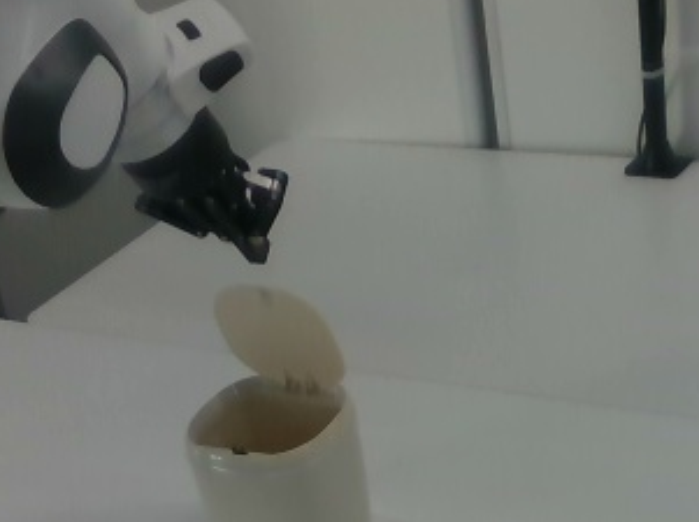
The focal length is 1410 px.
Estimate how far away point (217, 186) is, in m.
1.047
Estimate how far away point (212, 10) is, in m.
0.975
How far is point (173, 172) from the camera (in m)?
0.998
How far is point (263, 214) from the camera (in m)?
1.071
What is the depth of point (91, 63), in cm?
85.0
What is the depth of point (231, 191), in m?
1.050
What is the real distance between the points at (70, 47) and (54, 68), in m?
0.019
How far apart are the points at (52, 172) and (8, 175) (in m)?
0.025
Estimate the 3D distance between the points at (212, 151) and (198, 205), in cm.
7.2
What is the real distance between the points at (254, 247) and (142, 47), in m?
0.234
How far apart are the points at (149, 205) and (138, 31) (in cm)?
19.6
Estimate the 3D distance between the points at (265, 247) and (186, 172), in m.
0.137
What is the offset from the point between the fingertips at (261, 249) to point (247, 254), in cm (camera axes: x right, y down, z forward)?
-0.9, 0.6, -1.3
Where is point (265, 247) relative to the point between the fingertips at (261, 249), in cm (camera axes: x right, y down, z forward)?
0.6, 0.1, -2.0
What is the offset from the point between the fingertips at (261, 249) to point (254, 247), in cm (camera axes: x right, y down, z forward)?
-0.2, 0.2, -2.3
